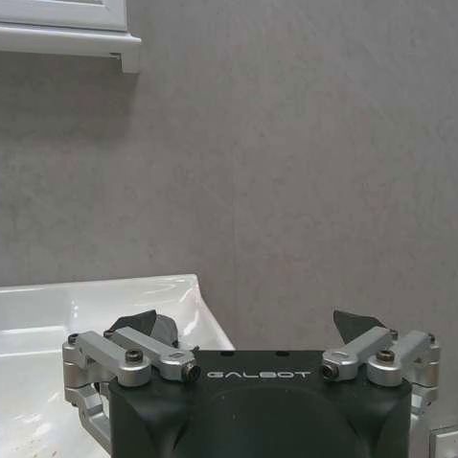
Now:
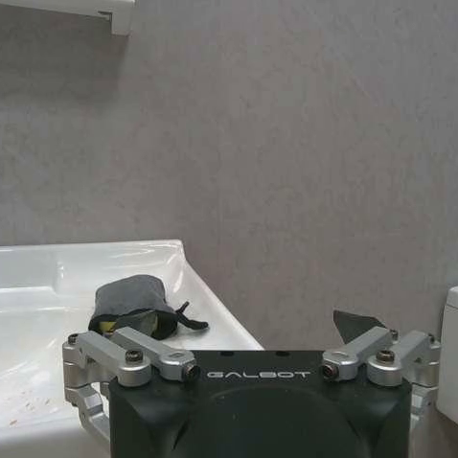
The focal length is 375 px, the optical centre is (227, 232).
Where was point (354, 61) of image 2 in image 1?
[370, 85]
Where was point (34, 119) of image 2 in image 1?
[48, 159]
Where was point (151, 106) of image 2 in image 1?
[163, 141]
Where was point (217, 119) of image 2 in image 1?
[230, 150]
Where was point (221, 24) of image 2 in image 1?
[231, 56]
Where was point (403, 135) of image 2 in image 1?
[426, 157]
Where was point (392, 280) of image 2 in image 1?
[422, 309]
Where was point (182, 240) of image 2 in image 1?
[197, 275]
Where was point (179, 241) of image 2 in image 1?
[194, 276]
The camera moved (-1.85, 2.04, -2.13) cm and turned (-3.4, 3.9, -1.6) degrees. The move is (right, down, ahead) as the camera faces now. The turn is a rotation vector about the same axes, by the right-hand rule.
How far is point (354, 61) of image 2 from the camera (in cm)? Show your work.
In image 1: (370, 85)
Lens distortion: small
With the camera's turn undone = (370, 85) rotated by (3.4, -3.9, 1.6) degrees = (349, 66)
Disparity in x = 349 - 354 = -5 px, too small to triangulate
Depth ≈ 78.9 cm
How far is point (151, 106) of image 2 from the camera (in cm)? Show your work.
In image 1: (163, 141)
Lens distortion: small
With the camera's turn undone = (163, 141) rotated by (3.4, -3.9, 1.6) degrees = (138, 113)
Disparity in x = 138 - 151 = -13 px
Pixels from centre = 138 - 227 = -89 px
Depth = (focal length × move right - pixels from centre × move ahead) / disparity = (375 × (-1.85) - (-89) × (-2.13)) / (-13) = (-693.75 - 189.57) / (-13) = -883.32 / (-13) = 67.9 cm
